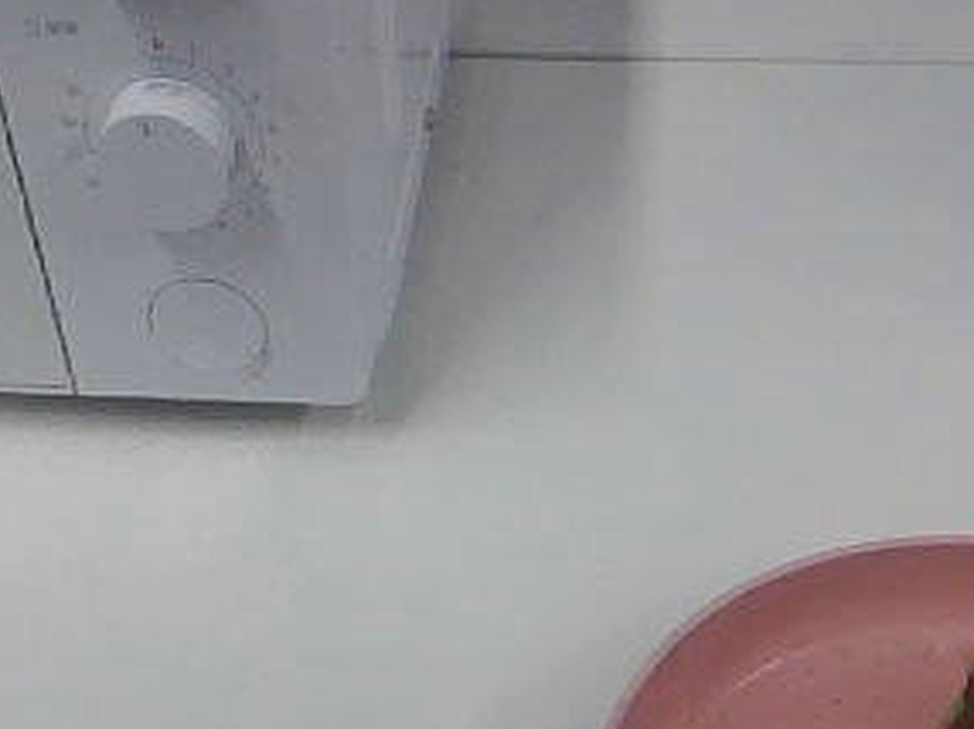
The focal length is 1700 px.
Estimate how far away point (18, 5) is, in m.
0.434
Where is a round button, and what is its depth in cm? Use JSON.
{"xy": [206, 325], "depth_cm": 50.4}
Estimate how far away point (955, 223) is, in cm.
59.1
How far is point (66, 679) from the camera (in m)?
0.461
